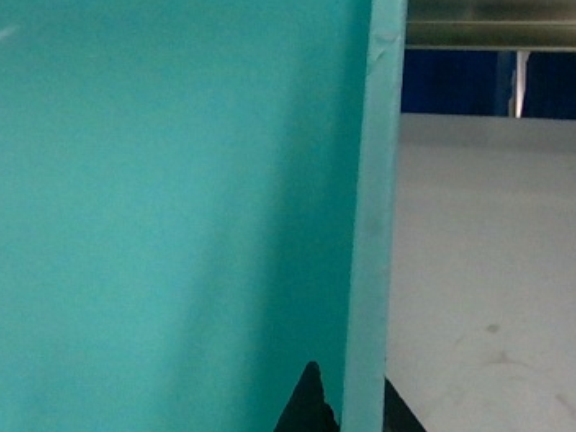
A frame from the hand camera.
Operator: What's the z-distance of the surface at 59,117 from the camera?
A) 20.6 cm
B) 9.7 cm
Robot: A
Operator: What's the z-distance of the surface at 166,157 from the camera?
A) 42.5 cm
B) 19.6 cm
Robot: B
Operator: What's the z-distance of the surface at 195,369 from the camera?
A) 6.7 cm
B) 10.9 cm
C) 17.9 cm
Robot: C
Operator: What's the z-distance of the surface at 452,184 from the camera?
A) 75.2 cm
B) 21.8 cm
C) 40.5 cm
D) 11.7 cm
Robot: C
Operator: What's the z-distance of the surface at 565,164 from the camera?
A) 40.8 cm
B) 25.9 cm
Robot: A
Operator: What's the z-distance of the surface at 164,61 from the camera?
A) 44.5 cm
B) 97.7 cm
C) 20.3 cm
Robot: C
